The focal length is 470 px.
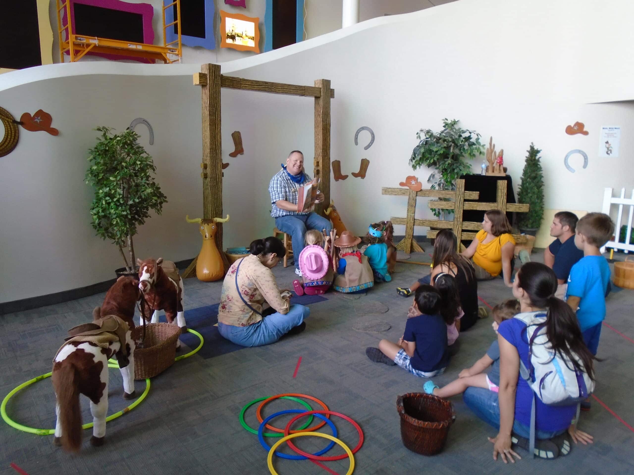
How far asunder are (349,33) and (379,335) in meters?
5.14

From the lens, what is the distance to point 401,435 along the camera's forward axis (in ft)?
8.15

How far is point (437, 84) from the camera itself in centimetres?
741

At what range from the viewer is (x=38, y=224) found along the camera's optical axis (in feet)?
15.0

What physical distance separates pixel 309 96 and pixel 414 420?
205 inches

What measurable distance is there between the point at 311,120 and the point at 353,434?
5443mm

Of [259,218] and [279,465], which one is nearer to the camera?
[279,465]

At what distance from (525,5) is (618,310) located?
467 cm

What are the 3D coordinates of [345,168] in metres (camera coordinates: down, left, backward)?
(-1.11, -0.46, -7.62)

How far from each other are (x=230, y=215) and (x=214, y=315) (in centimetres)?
246

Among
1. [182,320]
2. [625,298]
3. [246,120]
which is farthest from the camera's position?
[246,120]

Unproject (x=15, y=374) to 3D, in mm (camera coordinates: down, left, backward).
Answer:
(951, 2087, -3256)

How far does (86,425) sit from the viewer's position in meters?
2.60

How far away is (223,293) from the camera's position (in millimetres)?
3703

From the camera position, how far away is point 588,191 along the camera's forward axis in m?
7.10

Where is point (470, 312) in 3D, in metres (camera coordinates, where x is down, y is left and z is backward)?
(0.65, -1.33, -4.07)

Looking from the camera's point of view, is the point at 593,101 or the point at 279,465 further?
the point at 593,101

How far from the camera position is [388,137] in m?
7.59

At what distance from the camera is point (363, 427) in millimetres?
2658

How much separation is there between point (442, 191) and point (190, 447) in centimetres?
537

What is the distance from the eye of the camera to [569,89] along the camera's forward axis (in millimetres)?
6879

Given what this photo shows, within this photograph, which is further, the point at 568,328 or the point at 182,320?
the point at 182,320

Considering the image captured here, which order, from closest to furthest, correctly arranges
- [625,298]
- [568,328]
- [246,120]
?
[568,328], [625,298], [246,120]
